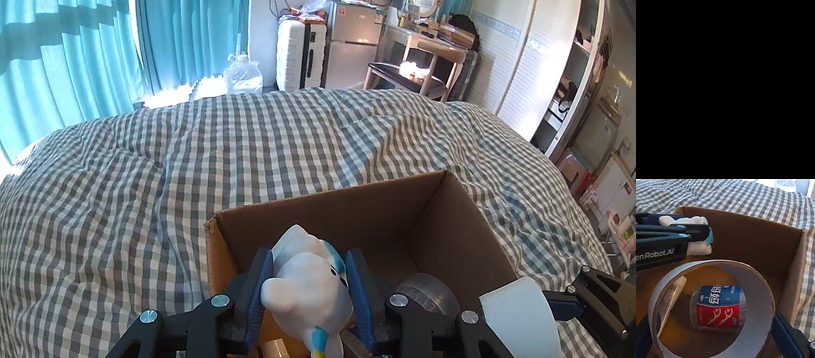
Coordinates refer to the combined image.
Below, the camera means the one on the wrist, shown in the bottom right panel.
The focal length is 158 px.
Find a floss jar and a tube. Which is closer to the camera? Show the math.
Floss jar: pixel (718, 306), depth ≈ 17.8 cm
Tube: pixel (671, 299), depth ≈ 23.8 cm
Compare the depths: 17.8 < 23.8
Closer: floss jar
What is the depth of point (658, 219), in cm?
16.3
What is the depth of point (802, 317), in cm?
21.1
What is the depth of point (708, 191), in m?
0.441
